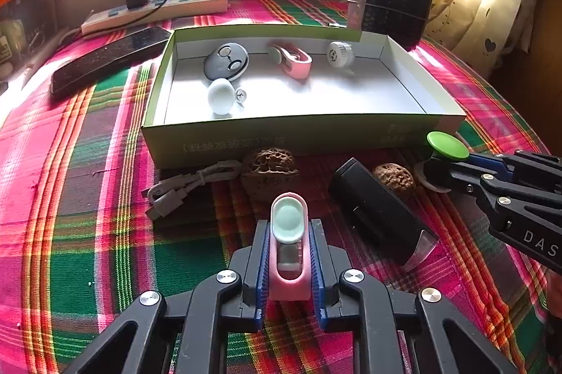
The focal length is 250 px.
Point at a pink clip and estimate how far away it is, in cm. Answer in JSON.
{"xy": [289, 214], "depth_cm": 11.2}
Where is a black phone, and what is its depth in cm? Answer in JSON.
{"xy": [135, 47], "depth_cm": 22.8}
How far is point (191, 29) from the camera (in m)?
0.21
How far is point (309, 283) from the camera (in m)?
0.09
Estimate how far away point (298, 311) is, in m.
0.10
